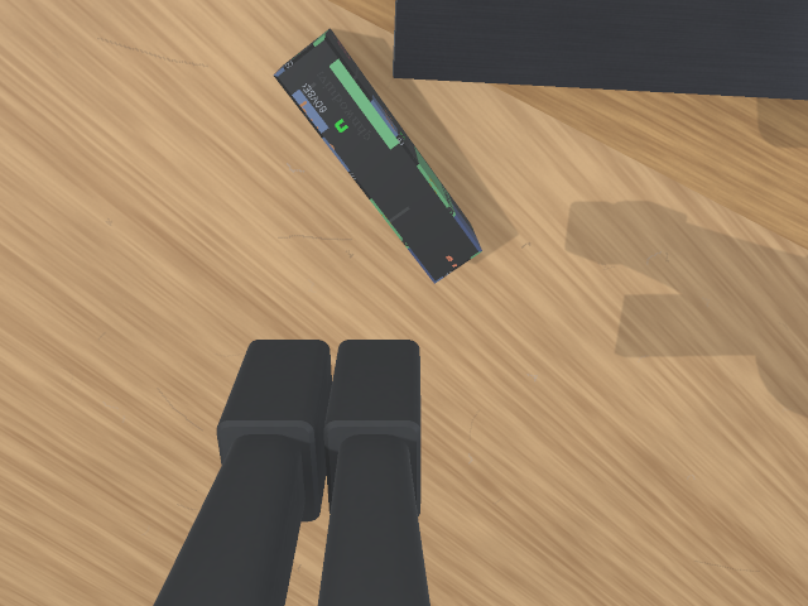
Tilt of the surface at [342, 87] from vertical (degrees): 90°
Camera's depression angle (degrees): 66°
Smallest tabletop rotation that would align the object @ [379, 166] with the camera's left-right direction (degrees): 54°
